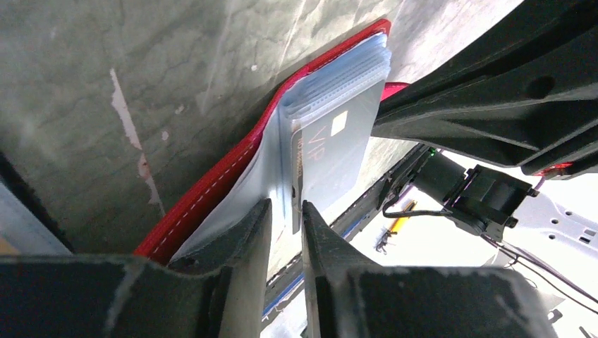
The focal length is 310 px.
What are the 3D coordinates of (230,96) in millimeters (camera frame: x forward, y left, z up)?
(102, 22, 25)

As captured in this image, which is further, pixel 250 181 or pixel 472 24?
pixel 472 24

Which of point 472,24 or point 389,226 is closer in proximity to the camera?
point 472,24

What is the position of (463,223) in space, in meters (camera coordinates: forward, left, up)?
(0.402, -0.220, -0.070)

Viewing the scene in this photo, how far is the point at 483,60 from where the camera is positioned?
0.13 m

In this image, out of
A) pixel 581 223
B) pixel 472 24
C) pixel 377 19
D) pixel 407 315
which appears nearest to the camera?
pixel 407 315

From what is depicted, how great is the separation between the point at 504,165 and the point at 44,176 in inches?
7.55

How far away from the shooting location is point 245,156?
112 millimetres

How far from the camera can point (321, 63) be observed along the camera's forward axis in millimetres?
125

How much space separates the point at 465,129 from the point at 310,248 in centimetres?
10.6

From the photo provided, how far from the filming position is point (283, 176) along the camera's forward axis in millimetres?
140

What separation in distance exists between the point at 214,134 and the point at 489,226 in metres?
0.40

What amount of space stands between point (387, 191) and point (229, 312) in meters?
0.36

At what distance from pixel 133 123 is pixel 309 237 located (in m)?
0.06

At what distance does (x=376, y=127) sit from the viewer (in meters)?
0.17

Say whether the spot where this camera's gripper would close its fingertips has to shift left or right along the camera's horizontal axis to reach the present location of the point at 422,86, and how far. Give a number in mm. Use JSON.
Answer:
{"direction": "right", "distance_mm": 67}

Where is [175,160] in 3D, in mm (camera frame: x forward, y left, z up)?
(100, 40, 3)

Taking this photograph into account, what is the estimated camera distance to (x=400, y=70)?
205mm

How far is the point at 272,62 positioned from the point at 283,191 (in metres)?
0.06

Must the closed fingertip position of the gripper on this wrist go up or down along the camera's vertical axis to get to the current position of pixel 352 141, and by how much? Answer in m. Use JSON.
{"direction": "up", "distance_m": 0.032}

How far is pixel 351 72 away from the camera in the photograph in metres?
0.12

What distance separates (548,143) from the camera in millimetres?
135

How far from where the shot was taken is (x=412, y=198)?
0.54 m

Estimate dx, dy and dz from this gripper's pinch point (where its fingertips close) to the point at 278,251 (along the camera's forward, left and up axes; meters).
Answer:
(0.086, 0.009, -0.044)

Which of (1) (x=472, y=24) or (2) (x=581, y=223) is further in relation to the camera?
(2) (x=581, y=223)

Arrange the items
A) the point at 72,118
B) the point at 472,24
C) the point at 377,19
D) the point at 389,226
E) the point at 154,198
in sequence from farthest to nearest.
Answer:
the point at 389,226
the point at 472,24
the point at 377,19
the point at 154,198
the point at 72,118

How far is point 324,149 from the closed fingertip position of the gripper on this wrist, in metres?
0.04
